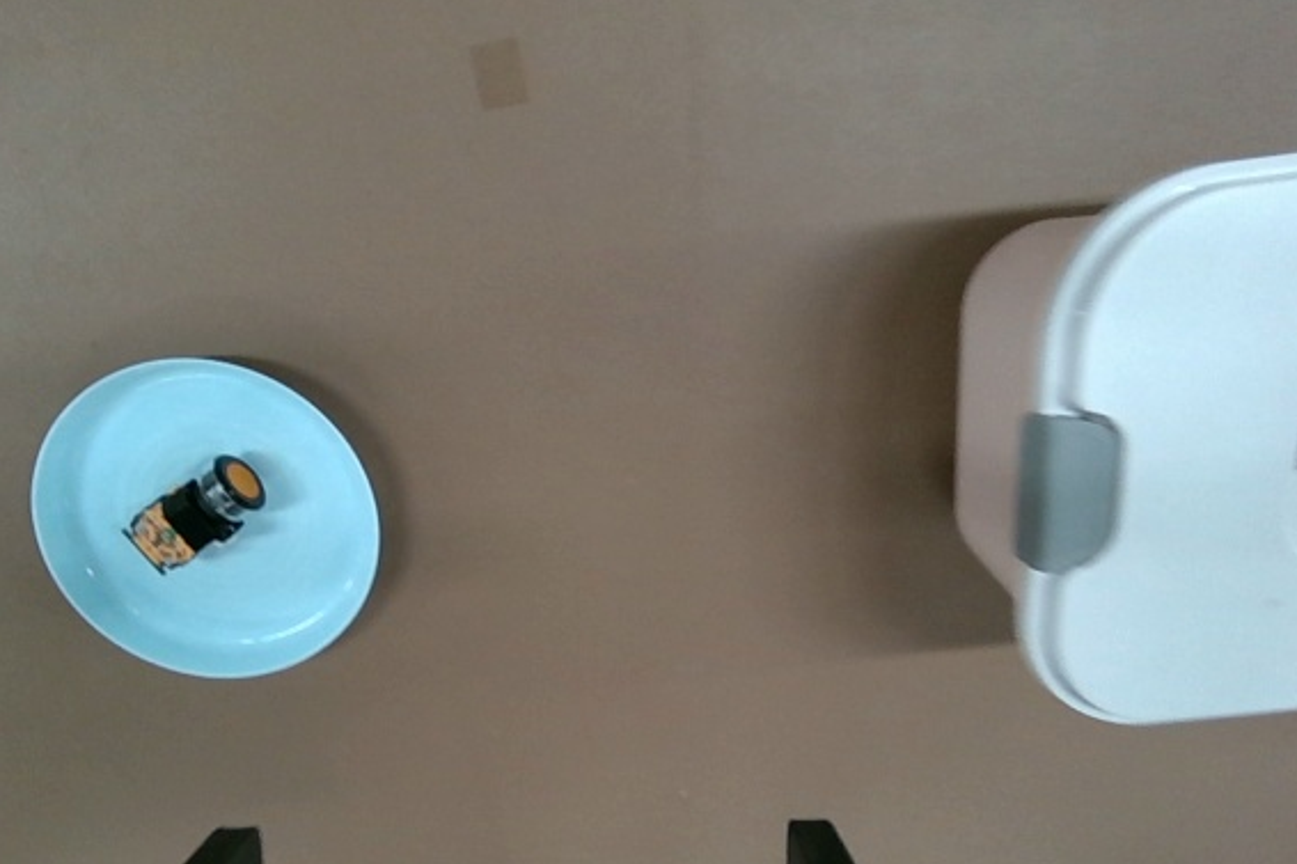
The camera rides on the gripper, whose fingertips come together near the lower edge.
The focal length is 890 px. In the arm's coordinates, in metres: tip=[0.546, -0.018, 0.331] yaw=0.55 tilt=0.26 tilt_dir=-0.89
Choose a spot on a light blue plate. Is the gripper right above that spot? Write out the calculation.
Light blue plate: pixel (262, 601)
Going straight down, the gripper lands at: (545, 409)
Error right in the image ≈ -0.167 m
Error up in the image ≈ -0.108 m
Image right, in the arm's axes = (cos(yaw), sin(yaw)) = (cos(0.55), sin(0.55)) = (0.853, 0.523)
Image up, in the arm's axes = (-sin(yaw), cos(yaw)) = (-0.523, 0.853)
Move = error right × image right + error up × image up = -0.167 × (0.853, 0.523) + (-0.108) × (-0.523, 0.853) = (-0.086, -0.179) m
Target = tip + move = (0.546, -0.018) + (-0.086, -0.179) = (0.460, -0.197) m
Distance to move = √((-0.086)² + (-0.179)²) = 0.199 m
Lined up (within 0.02 m)? 0.199 ≥ 0.02, so no
